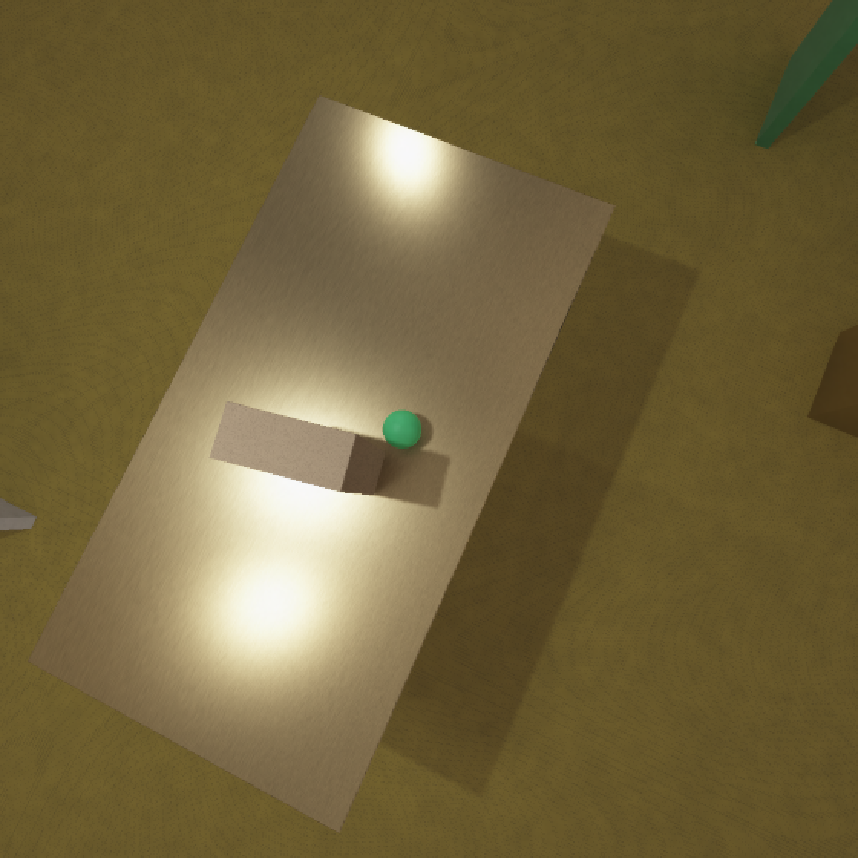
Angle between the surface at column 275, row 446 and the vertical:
90°
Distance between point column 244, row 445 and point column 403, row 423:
10.2 in
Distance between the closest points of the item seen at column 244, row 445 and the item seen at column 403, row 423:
0.6 in
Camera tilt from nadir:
9°
